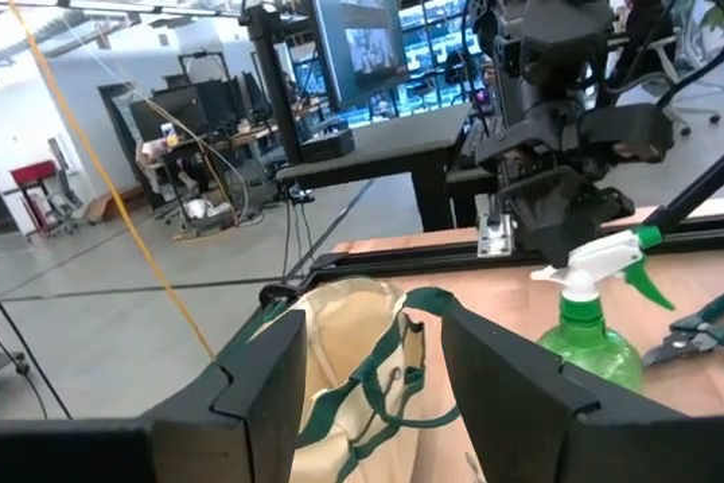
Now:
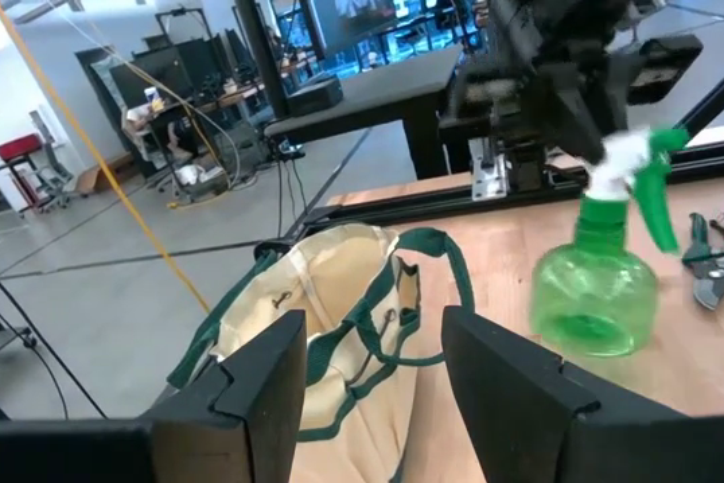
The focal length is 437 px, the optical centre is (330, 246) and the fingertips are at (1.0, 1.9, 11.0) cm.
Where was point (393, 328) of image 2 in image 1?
[398, 388]
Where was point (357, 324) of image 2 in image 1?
[362, 382]
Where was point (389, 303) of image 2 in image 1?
[395, 361]
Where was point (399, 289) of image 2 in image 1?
[404, 347]
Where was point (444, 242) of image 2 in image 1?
[450, 303]
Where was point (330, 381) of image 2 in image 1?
[334, 439]
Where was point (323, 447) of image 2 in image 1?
out of view
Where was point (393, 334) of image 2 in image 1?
[397, 393]
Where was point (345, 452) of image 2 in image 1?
out of view
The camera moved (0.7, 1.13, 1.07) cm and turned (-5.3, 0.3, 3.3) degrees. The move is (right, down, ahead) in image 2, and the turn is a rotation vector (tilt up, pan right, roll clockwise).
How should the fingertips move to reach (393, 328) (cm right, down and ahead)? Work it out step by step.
In image 1: (398, 388)
Lens distortion: small
Without the rotation = (398, 388) rotated by (5.3, -0.3, -3.3) degrees = (401, 340)
Parallax in y = 340 - 328 = 12 px
Pixels from centre = 340 - 246 = 94 px
Depth = (focal length · move down - pixels from centre · move ahead) / parallax = (437 · 1.13 - 94 · 1.07) / 12 = (493.81 - 100.58) / 12 = 393.23 / 12 = 32.8 cm
Right of the camera = (x - centre x) · depth / focal length = (393 - 330) · 32.8 / 437 = 4.7 cm
Down from the camera = (y - centre y) · depth / focal length = (328 - 246) · 32.8 / 437 = 6.2 cm
From the fingertips = (right, down, depth) - fingertips = (4.7, 6.2, 32.8) - (1.0, 1.9, 11.0) = (3.7, 4.3, 21.8) cm
Between the fingers? no
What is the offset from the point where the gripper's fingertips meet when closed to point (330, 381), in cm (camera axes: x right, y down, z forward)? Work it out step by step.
In image 1: (334, 439)
Lens distortion: small
Without the rotation = (334, 439) rotated by (5.3, -0.3, -3.3) degrees = (341, 392)
Parallax in x = 341 - 330 = 11 px
Pixels from centre = 341 - 330 = 11 px
Depth = (focal length · move right - pixels from centre · move ahead) / parallax = (437 · 0.7 - 11 · 1.07) / 11 = (305.9 - 11.77) / 11 = 294.13 / 11 = 26.7 cm
Right of the camera = (x - centre x) · depth / focal length = (330 - 330) · 26.7 / 437 = 0.0 cm
Down from the camera = (y - centre y) · depth / focal length = (381 - 246) · 26.7 / 437 = 8.2 cm
From the fingertips = (right, down, depth) - fingertips = (0.0, 8.2, 26.7) - (1.0, 1.9, 11.0) = (-1.0, 6.3, 15.7) cm
Between the fingers? no
